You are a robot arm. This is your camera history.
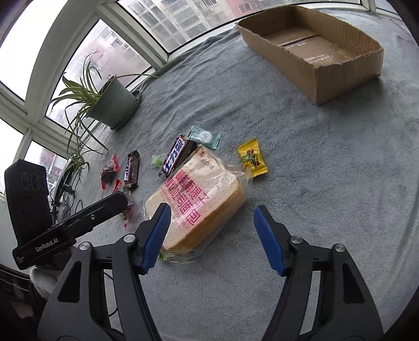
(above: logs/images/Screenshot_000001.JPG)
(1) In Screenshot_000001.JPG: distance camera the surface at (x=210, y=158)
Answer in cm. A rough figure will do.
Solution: Approximately 17 cm
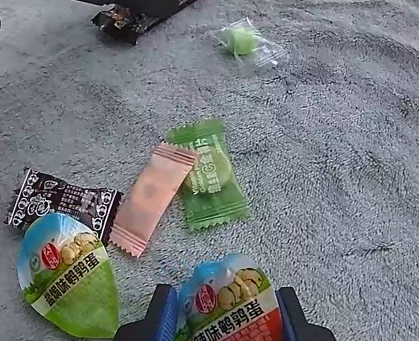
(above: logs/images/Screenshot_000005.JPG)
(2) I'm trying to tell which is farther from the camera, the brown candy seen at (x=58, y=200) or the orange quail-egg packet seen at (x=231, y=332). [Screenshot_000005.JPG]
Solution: The brown candy
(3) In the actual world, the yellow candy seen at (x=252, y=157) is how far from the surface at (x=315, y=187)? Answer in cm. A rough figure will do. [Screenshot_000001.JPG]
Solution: Approximately 8 cm
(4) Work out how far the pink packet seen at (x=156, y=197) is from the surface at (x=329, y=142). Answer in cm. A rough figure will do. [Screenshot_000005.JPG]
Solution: Approximately 8 cm
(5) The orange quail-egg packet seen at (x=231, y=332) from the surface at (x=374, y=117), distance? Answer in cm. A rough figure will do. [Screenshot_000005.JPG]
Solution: Approximately 12 cm
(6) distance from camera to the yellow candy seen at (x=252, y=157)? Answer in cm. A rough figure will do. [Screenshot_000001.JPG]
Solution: Approximately 18 cm
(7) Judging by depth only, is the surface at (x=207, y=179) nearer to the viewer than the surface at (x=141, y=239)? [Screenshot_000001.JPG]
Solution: No
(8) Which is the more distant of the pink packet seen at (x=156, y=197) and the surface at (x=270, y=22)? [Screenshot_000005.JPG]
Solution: The surface at (x=270, y=22)
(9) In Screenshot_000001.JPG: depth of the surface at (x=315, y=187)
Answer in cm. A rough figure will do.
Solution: Approximately 14 cm
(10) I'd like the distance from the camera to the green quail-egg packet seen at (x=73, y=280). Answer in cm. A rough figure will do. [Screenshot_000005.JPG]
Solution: Approximately 12 cm
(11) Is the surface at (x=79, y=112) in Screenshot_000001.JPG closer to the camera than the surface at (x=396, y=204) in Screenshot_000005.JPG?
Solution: No
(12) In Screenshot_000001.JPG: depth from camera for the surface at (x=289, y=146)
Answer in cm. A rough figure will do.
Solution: Approximately 17 cm
